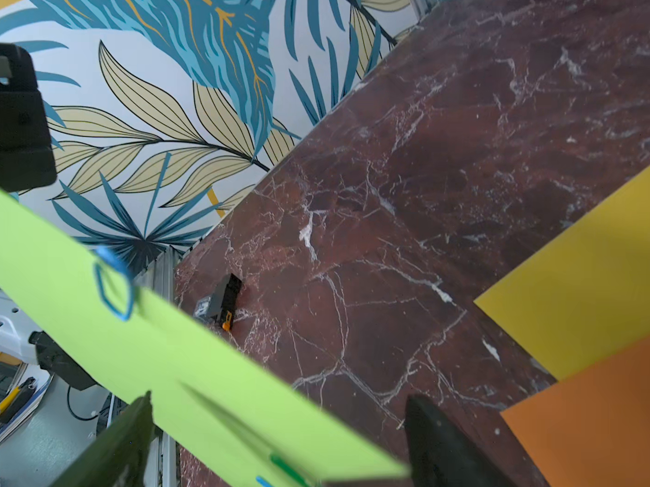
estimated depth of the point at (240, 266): 0.466 m
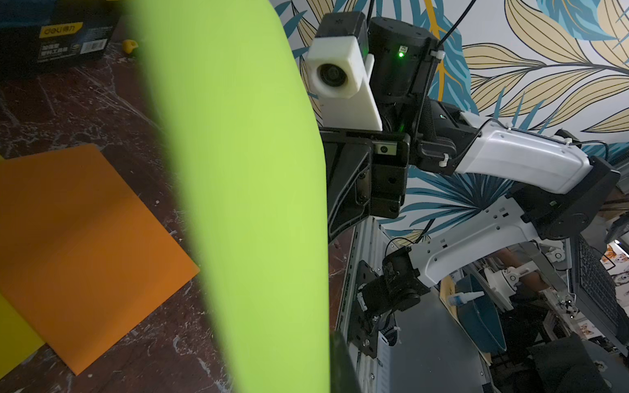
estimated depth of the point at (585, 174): 0.331 m
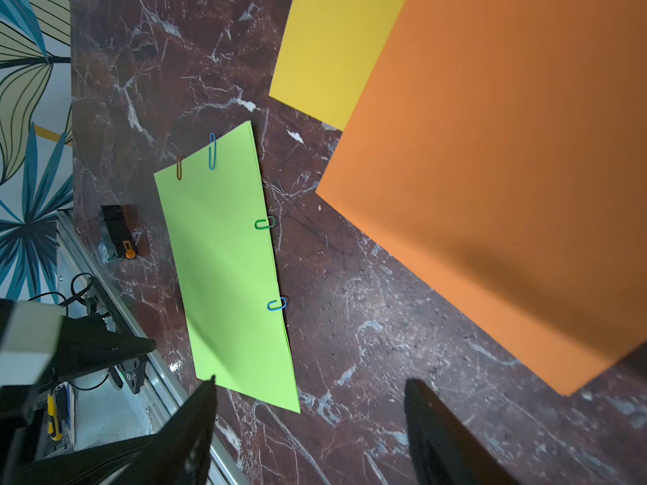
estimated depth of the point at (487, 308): 0.131 m
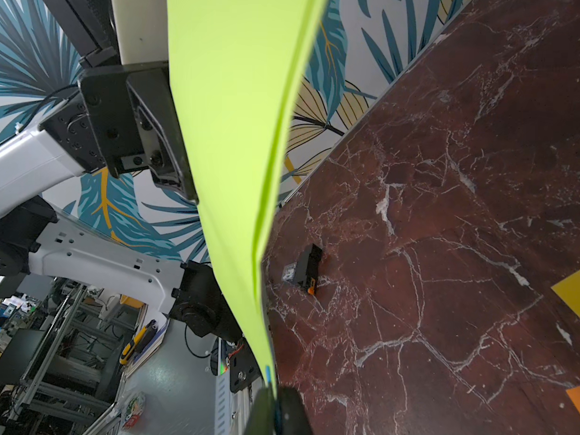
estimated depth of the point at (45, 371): 1.815 m
